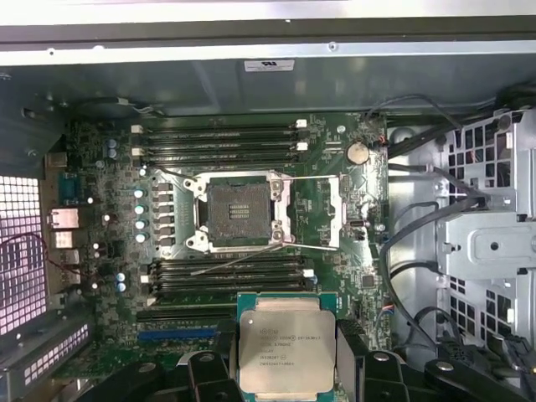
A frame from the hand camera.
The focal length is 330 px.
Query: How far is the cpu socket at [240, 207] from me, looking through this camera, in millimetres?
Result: About 313 mm.
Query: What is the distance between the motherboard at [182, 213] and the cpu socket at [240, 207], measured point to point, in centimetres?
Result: About 5.6 cm.
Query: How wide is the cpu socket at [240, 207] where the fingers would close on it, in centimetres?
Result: About 8.7 cm.
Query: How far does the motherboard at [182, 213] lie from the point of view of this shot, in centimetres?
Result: About 31.5 cm.
